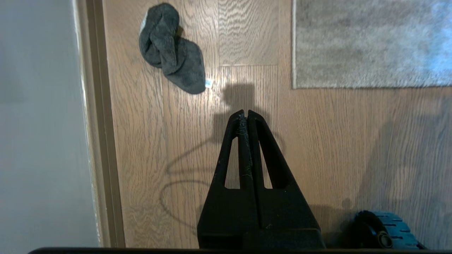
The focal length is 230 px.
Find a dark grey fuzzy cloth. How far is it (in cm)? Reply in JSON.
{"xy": [170, 52], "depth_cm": 42.9}
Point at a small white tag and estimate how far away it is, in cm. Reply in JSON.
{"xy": [209, 82], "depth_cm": 50.7}
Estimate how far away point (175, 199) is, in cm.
55.4
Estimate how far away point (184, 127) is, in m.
0.525
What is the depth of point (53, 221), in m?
0.371
